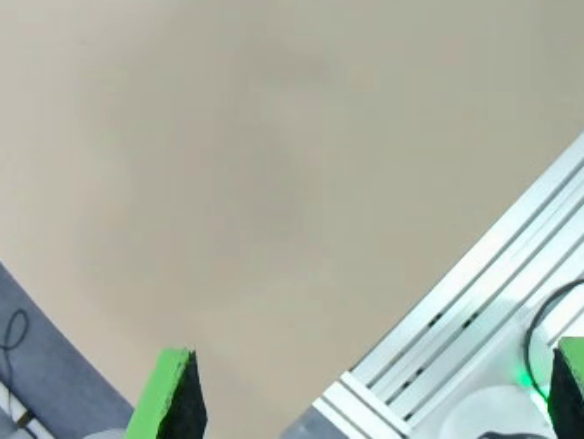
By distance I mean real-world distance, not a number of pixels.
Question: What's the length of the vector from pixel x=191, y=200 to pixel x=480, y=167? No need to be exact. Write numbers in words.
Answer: Two hundred sixty-four millimetres.

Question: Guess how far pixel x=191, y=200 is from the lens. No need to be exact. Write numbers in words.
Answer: Five hundred seventy-nine millimetres.

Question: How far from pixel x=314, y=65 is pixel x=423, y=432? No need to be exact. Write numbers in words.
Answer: Four hundred forty millimetres.

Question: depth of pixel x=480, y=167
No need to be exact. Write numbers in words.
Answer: Five hundred thirty-five millimetres.

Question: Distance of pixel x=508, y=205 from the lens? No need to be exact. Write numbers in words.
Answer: Five hundred thirty-four millimetres.

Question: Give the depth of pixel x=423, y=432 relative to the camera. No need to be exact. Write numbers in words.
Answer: Seven hundred four millimetres.

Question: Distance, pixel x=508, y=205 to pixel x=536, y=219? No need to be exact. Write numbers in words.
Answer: One hundred fifty-four millimetres.

